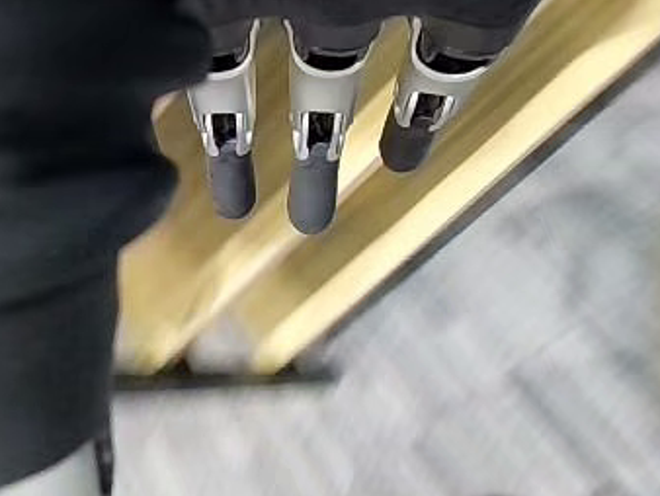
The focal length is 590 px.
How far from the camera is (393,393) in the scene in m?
0.62

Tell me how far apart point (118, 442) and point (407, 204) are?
1.709ft

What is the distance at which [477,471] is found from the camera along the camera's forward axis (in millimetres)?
574

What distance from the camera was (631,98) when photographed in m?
0.57

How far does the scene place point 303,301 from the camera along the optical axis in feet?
1.84

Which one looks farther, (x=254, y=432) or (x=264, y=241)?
(x=254, y=432)

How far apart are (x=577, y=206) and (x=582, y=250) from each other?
0.04 metres

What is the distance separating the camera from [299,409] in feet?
2.18

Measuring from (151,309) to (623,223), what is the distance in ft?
1.39

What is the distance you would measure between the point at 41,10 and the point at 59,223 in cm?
1.6

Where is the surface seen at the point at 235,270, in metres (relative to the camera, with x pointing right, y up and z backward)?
(-0.062, -0.015, -0.382)

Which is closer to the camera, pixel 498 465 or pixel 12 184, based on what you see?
pixel 12 184

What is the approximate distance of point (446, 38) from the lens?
10.8 centimetres

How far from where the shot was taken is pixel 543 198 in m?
0.59

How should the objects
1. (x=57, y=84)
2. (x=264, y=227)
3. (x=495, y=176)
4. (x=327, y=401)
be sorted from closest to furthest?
(x=57, y=84) < (x=264, y=227) < (x=495, y=176) < (x=327, y=401)

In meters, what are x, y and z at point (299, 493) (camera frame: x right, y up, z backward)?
(-0.034, -0.271, -0.648)

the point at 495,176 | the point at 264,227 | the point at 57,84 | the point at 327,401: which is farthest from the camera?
the point at 327,401

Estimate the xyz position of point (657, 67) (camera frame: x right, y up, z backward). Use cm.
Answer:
(30.2, 16.7, -57.0)

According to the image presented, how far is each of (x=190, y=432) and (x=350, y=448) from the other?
216 millimetres

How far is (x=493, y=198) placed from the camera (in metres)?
0.61

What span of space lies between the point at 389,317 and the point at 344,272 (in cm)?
11.5

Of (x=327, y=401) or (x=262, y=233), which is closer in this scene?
(x=262, y=233)

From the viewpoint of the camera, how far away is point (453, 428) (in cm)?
59.0
